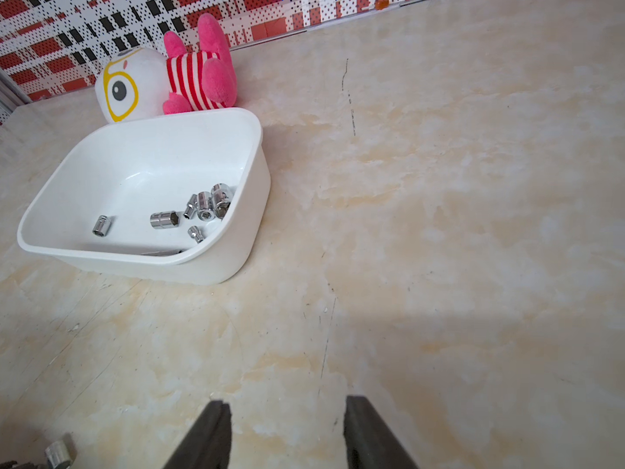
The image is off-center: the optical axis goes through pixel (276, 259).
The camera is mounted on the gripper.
(1) How far is the small socket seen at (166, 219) from the fingertips along the camera's axes (x right, y down, z forward)? Express x, y, z in cm as the signed offset from the fingertips to it.
Solution: [-12.6, -8.8, 22.1]
(2) What would the coordinates of the plush doll be in the camera's reference frame (x right, y down, z forward), in cm?
Solution: [-17.2, -20.3, 36.8]
